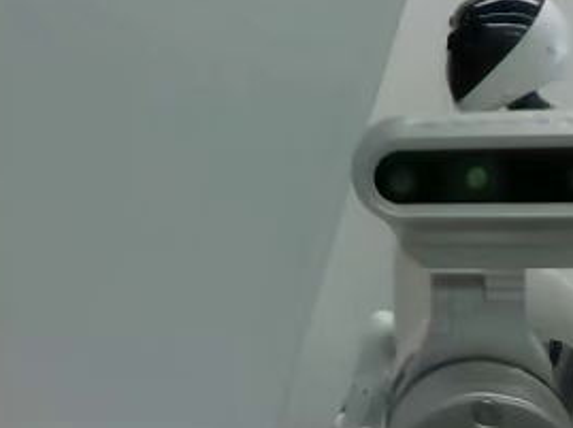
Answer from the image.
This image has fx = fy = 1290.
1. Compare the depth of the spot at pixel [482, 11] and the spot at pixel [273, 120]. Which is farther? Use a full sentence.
Depth comparison of the spot at pixel [482, 11] and the spot at pixel [273, 120]: the farther is the spot at pixel [482, 11].
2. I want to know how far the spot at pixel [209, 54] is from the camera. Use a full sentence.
The camera depth at the spot at pixel [209, 54] is 79.2 cm.
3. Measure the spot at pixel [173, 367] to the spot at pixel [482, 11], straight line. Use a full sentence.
A string stretched from the spot at pixel [173, 367] to the spot at pixel [482, 11] would measure 138.4 cm.
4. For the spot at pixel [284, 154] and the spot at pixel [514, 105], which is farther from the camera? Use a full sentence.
Of the spot at pixel [284, 154] and the spot at pixel [514, 105], the one sitting further away is the spot at pixel [514, 105].
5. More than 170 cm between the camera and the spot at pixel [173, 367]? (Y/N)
N
